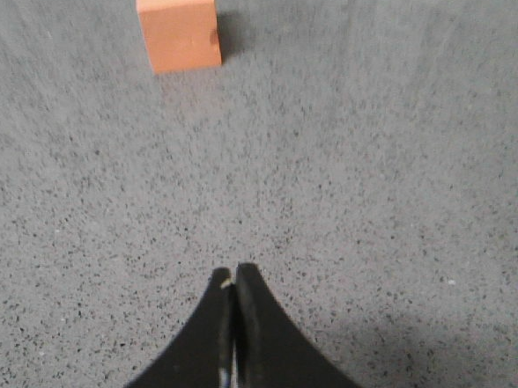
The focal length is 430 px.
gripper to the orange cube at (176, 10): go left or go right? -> Left
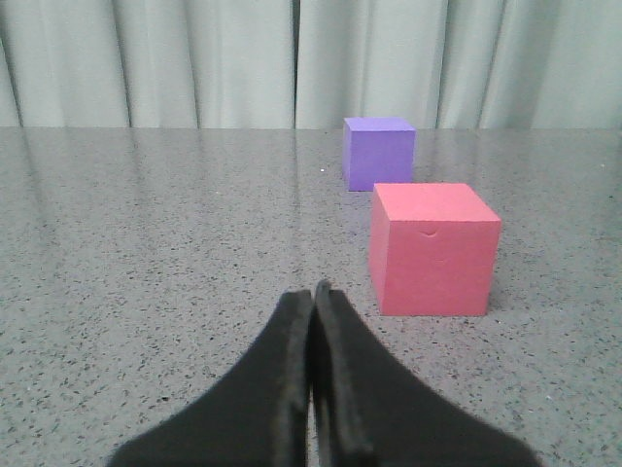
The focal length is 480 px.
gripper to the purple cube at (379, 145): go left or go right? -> Right
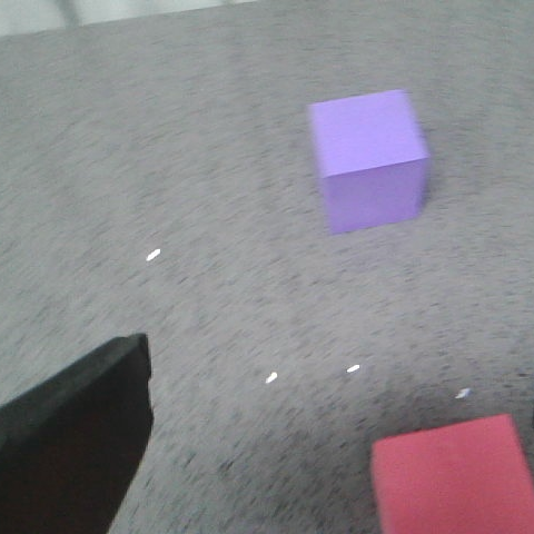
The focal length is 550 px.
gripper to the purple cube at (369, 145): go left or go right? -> Right
